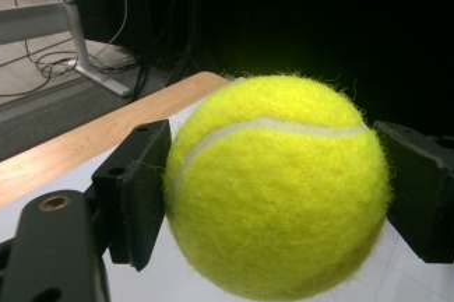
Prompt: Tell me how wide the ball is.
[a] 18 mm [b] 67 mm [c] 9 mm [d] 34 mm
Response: [b]

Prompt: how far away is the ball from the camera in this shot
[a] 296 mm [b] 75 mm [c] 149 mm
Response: [b]

